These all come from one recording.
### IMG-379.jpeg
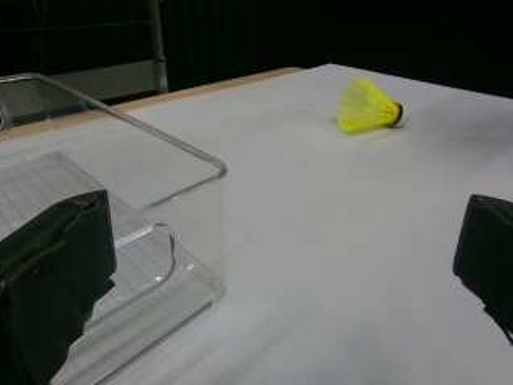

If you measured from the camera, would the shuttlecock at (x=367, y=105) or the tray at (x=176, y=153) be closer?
tray

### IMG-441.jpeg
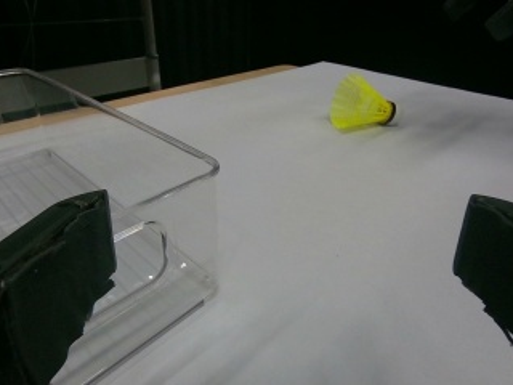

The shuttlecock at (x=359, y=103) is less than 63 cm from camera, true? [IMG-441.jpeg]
Yes

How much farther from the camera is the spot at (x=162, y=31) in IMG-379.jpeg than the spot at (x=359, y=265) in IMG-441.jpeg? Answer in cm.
153.1

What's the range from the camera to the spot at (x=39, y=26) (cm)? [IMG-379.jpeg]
150.6

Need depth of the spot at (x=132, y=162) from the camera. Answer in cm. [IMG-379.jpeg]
22.5

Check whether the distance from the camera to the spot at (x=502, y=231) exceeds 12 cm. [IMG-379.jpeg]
No

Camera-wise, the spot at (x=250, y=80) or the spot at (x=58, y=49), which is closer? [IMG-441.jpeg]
spot at (x=250, y=80)

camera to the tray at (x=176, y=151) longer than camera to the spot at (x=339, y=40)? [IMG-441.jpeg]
No

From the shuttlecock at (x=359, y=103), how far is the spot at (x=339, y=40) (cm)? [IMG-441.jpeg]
70.0

